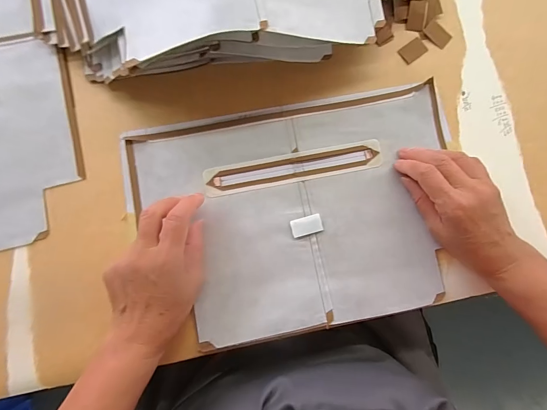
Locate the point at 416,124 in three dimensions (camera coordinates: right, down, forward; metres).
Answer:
(0.166, -0.093, 0.352)

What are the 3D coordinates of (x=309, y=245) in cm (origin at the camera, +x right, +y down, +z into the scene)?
(4.0, 4.4, 33.6)

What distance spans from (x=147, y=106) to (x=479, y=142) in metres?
0.385

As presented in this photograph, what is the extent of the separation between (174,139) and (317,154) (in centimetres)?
16.1

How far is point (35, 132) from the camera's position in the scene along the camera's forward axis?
1.183 feet

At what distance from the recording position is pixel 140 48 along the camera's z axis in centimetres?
30.8

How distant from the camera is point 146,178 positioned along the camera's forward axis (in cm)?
35.2

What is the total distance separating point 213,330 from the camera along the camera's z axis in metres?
0.327

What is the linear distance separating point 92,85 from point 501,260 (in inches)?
18.60

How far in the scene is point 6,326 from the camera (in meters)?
0.340

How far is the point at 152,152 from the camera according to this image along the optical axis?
0.356m

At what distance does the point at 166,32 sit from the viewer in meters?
0.308

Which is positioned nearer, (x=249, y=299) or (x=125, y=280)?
(x=125, y=280)

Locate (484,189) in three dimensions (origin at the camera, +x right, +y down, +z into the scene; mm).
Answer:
(201, -15, 283)

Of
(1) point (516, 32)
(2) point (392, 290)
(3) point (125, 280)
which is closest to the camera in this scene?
(3) point (125, 280)

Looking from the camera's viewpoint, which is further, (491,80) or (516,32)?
(516,32)

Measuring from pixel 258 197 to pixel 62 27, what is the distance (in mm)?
286

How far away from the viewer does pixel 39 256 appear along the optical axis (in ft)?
1.139

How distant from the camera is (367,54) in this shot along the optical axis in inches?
14.36

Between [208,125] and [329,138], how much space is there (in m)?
0.140

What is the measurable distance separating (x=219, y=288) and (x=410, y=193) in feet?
0.753

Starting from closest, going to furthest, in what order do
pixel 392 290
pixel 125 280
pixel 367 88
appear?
pixel 125 280 < pixel 392 290 < pixel 367 88

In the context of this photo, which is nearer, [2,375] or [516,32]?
[2,375]
